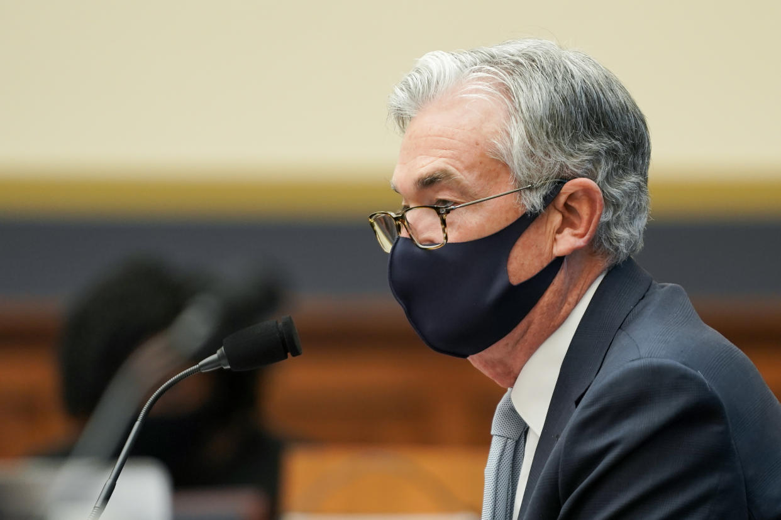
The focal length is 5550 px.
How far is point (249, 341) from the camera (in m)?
4.094
